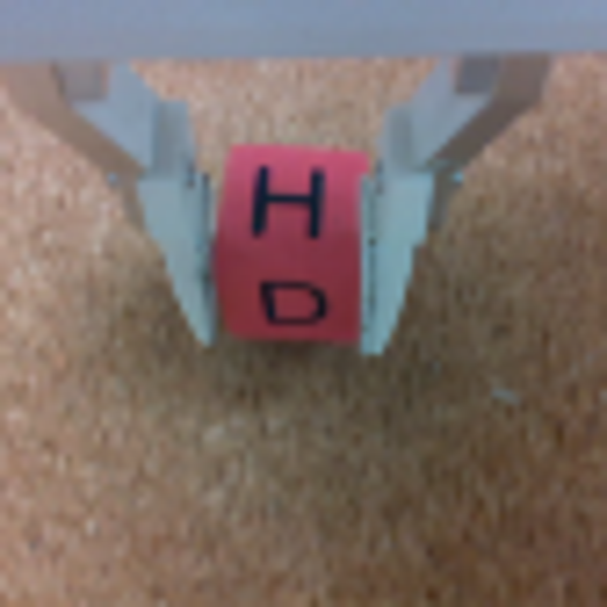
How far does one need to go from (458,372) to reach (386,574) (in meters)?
0.05

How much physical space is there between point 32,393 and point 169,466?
0.04 metres

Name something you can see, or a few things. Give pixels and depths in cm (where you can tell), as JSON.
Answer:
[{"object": "desk", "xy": [307, 487], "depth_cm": 17.9}, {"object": "pink block", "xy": [292, 249]}]

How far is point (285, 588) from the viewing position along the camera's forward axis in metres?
0.17

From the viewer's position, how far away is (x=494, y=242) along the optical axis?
0.21 meters

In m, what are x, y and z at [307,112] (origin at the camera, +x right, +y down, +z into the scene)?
(-0.001, -0.059, 0.232)

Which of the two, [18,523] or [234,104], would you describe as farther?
[234,104]

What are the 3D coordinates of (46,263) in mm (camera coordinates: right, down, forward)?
(-72, -11, 209)

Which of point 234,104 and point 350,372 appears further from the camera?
point 234,104

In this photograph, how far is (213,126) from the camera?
0.23 m

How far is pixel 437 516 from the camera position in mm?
175

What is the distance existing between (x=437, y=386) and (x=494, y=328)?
23 mm

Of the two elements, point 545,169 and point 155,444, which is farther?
point 545,169

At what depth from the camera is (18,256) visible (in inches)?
8.26

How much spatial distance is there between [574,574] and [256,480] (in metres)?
0.07

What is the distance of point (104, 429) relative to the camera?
7.31 inches

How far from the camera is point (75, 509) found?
177mm

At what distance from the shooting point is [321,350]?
195mm
